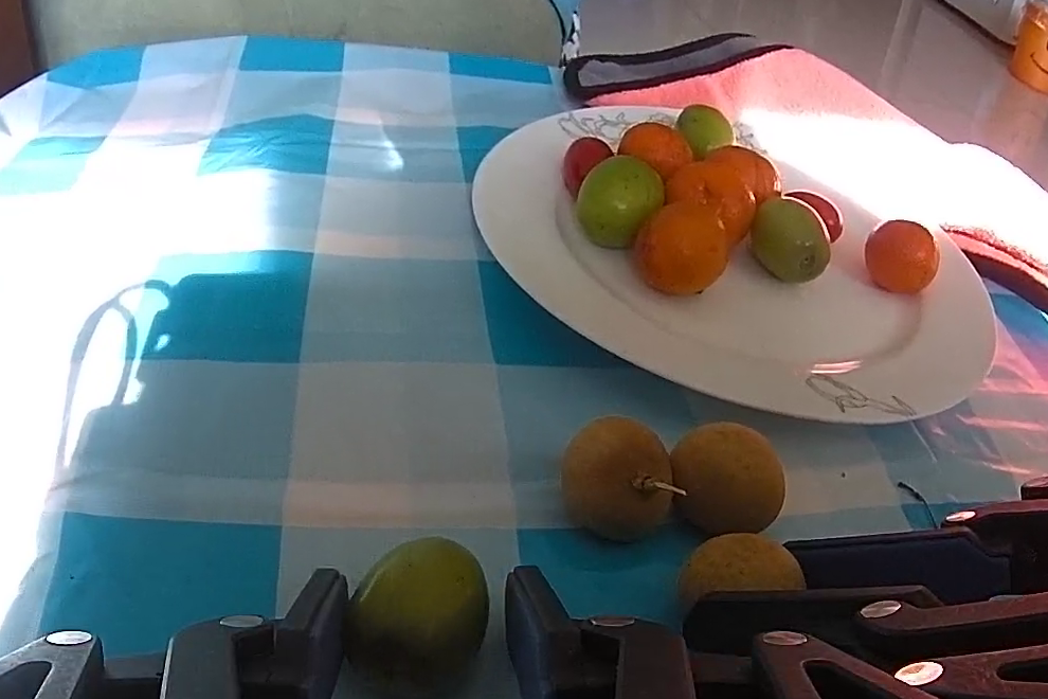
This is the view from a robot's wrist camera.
When you look at this picture and think about how far things are from the camera, which would you say is nearer, the pink towel or the white plate?

white plate

Would a 1 cm slot accommodate the green fruit located at (415, 628) widthwise? Reply YES or NO.

NO

